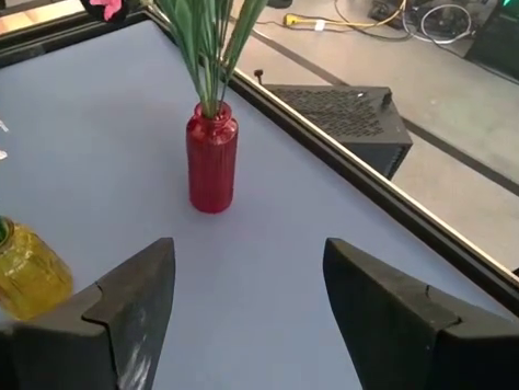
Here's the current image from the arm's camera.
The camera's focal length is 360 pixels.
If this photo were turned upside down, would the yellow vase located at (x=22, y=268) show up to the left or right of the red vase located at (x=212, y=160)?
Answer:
right
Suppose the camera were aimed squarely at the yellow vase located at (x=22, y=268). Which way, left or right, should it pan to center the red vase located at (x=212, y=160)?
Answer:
right
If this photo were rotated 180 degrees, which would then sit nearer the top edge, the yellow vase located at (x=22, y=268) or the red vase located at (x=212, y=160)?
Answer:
the yellow vase
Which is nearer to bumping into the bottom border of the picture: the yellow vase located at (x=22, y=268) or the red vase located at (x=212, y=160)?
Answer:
the yellow vase
